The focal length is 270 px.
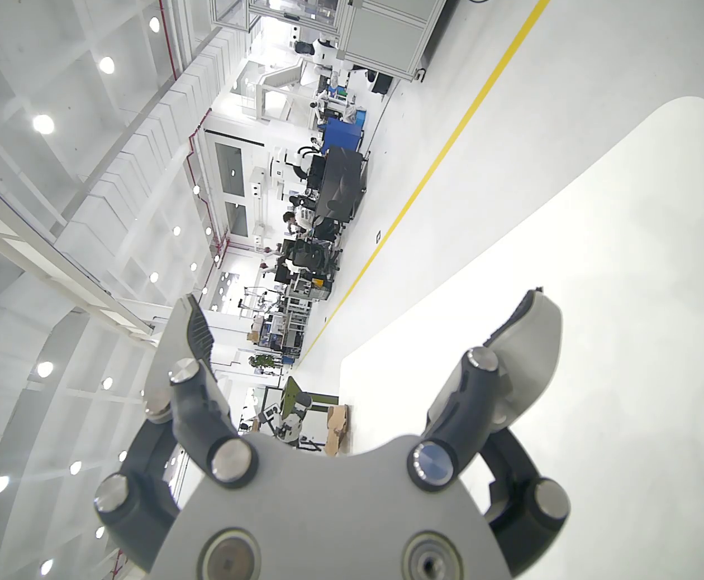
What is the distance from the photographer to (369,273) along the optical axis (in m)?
2.992

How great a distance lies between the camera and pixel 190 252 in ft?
20.071

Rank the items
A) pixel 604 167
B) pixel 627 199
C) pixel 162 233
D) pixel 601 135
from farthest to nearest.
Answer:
pixel 162 233, pixel 601 135, pixel 604 167, pixel 627 199

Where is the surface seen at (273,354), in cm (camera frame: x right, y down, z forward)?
(-156.2, 126.9, 531.9)

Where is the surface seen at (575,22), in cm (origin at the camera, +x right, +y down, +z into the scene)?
(92.3, -109.9, 90.1)

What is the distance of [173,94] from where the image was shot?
4.272m

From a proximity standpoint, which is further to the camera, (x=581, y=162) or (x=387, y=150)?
(x=387, y=150)

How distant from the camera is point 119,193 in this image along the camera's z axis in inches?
153.69

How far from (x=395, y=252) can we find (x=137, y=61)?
5433mm

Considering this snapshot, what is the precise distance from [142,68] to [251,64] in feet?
7.847

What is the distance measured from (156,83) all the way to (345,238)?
4546 mm

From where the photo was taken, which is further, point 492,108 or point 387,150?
point 387,150

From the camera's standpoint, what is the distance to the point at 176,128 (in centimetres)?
447.5

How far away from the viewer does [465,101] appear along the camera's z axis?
1690 mm

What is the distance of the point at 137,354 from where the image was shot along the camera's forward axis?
199.31 inches

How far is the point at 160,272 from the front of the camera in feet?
17.657

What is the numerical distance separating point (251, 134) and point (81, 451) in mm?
6664

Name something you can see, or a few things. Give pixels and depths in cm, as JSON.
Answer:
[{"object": "table", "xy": [553, 274], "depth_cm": 26.3}, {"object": "carton", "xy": [337, 424], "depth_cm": 75.8}]
